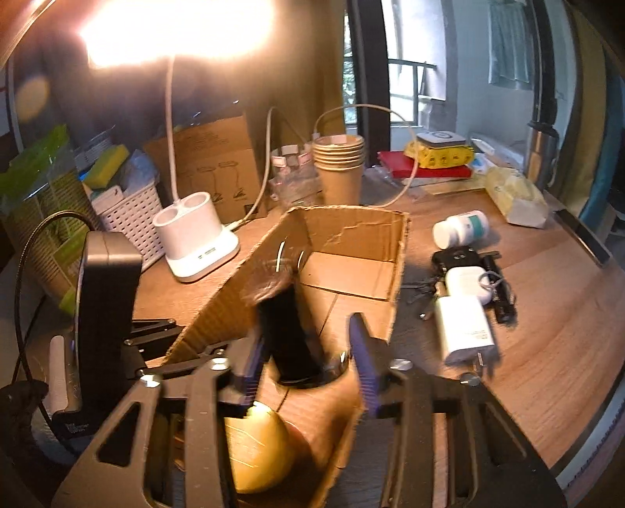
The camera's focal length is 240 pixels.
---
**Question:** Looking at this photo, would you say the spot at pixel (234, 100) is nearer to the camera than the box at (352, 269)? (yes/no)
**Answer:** No.

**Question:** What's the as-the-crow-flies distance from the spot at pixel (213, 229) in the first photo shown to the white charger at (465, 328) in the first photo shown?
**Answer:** The 3D distance between the spot at pixel (213, 229) in the first photo shown and the white charger at (465, 328) in the first photo shown comes to 33.0 centimeters.

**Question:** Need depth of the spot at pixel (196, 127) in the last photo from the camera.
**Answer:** Looking through the camera, the spot at pixel (196, 127) in the last photo is about 26.1 centimeters away.

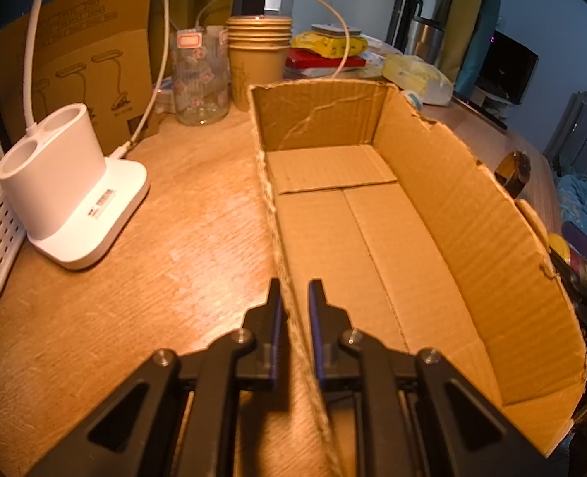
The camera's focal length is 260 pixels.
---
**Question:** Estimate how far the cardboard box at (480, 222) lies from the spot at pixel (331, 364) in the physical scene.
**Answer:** Between the spot at pixel (331, 364) and the cardboard box at (480, 222), the distance is 12.4 centimeters.

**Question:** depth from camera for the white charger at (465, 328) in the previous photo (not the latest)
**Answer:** The distance from the camera to the white charger at (465, 328) in the previous photo (not the latest) is 16.8 centimeters.

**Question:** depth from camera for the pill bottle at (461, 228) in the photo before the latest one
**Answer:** Judging by eye, the pill bottle at (461, 228) in the photo before the latest one is 25.3 centimeters from the camera.

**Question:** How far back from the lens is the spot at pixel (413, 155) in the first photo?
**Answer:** Measured from the camera, the spot at pixel (413, 155) in the first photo is 40.7 centimeters away.

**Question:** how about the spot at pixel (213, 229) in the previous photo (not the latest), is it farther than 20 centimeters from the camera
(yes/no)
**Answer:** Yes.

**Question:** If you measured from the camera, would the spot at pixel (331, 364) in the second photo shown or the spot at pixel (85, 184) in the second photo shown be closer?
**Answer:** Of the spot at pixel (331, 364) in the second photo shown and the spot at pixel (85, 184) in the second photo shown, the lower depth value goes to the spot at pixel (331, 364) in the second photo shown.

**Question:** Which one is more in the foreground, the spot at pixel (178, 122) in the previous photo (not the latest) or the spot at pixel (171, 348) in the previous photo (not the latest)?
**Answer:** In the depth comparison of the spot at pixel (178, 122) in the previous photo (not the latest) and the spot at pixel (171, 348) in the previous photo (not the latest), the closer one is the spot at pixel (171, 348) in the previous photo (not the latest).

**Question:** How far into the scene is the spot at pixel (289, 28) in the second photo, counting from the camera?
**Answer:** From where the picture was taken, the spot at pixel (289, 28) in the second photo is about 19.5 centimeters away.

